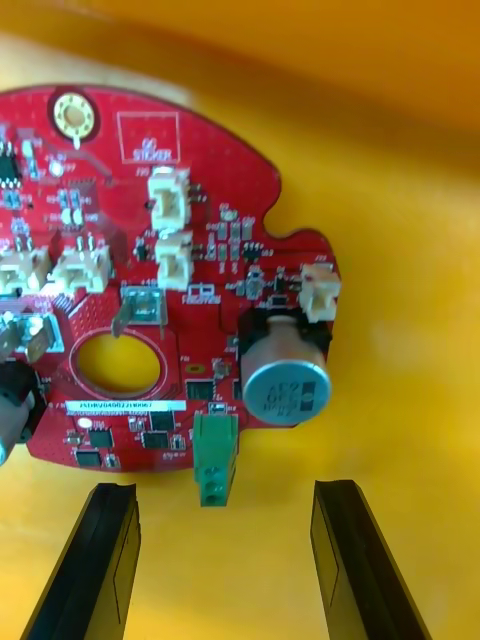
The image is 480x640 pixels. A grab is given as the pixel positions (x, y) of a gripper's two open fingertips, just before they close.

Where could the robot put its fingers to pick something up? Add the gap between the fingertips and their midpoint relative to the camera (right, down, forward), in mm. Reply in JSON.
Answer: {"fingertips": [[151, 448], [281, 446]], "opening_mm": 32, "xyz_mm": [-3, 33, 95]}

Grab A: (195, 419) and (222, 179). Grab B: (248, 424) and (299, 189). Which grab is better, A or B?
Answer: B

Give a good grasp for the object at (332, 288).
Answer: [[150, 364], [429, 326]]

